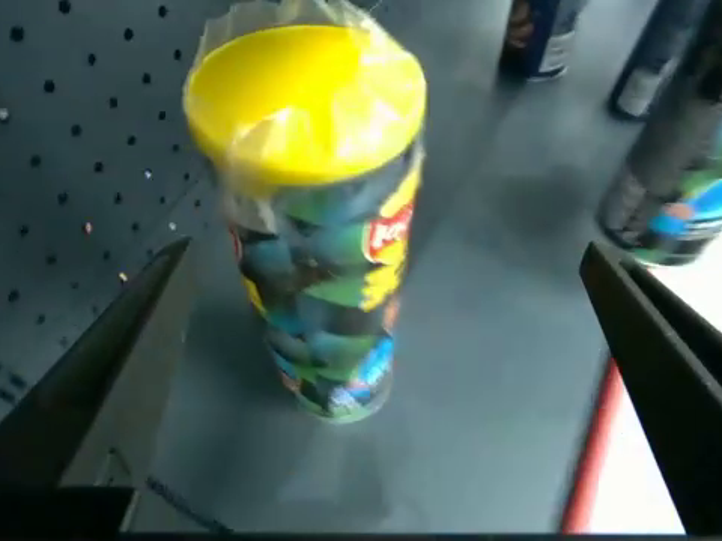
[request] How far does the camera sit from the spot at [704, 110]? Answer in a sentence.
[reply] It's 229 millimeters away.
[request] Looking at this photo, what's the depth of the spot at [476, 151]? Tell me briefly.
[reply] Looks like 435 millimeters.
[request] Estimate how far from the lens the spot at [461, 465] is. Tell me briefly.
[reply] Close to 277 millimeters.
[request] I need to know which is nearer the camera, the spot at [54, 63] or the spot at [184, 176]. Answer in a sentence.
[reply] It looks like the spot at [54, 63] is nearer.
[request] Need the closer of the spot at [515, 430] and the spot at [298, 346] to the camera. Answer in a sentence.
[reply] The spot at [298, 346] is nearer the lens.
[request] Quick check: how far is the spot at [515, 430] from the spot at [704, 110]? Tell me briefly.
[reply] Best guess: 187 millimeters.
